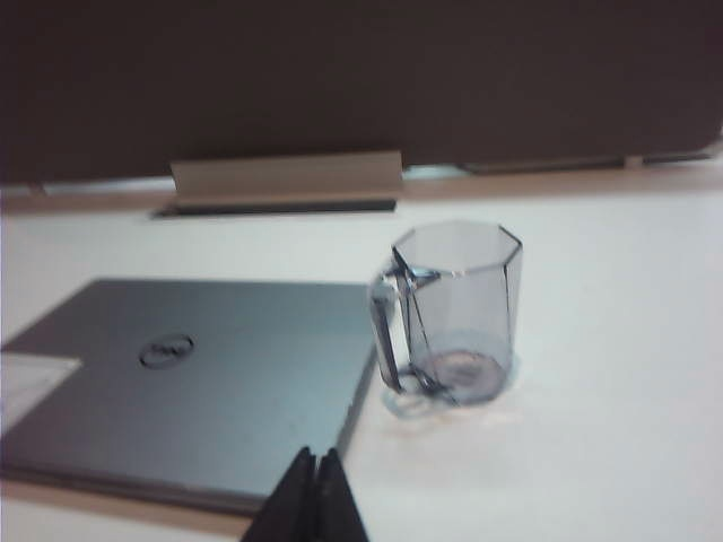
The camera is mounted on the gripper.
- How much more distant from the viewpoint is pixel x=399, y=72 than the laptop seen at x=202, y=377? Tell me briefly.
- Depth difference is 324 mm.
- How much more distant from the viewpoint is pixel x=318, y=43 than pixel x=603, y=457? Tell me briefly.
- Depth difference is 400 mm.
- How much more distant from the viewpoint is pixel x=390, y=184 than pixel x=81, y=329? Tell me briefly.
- Depth difference is 301 mm.
